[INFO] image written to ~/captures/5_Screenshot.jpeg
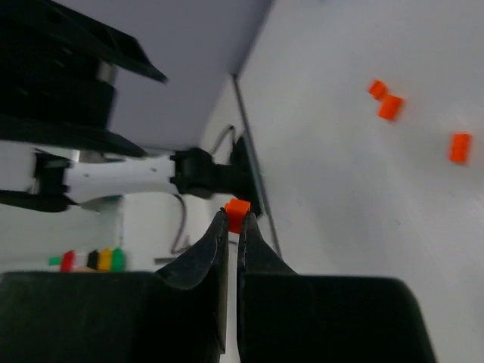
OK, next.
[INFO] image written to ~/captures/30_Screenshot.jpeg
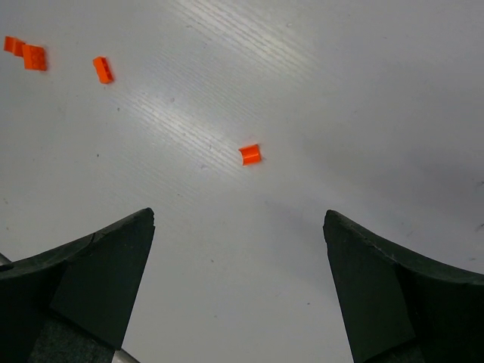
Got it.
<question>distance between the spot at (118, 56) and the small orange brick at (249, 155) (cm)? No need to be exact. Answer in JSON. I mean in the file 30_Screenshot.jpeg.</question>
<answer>{"value_cm": 16}</answer>
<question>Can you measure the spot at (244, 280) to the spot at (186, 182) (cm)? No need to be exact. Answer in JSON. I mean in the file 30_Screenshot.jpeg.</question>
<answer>{"value_cm": 12}</answer>
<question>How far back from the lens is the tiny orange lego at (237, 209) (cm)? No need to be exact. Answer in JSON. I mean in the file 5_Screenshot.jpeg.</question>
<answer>{"value_cm": 14}</answer>
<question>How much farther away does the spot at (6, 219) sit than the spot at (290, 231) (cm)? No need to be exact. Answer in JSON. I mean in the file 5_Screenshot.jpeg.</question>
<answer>{"value_cm": 116}</answer>
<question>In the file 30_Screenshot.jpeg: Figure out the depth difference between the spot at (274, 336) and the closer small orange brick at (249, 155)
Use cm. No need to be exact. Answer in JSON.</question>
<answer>{"value_cm": 5}</answer>
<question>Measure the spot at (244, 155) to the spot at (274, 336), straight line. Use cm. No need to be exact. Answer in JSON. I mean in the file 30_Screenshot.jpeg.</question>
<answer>{"value_cm": 20}</answer>
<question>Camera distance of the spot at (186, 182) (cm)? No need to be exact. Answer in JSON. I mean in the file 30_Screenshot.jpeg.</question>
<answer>{"value_cm": 30}</answer>
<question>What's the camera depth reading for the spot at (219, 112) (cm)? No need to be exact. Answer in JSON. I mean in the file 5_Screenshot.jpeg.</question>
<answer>{"value_cm": 84}</answer>
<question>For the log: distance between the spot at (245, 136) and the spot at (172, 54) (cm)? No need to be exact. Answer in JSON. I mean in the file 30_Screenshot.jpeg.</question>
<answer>{"value_cm": 10}</answer>
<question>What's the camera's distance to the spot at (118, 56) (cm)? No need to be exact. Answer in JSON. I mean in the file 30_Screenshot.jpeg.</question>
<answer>{"value_cm": 29}</answer>
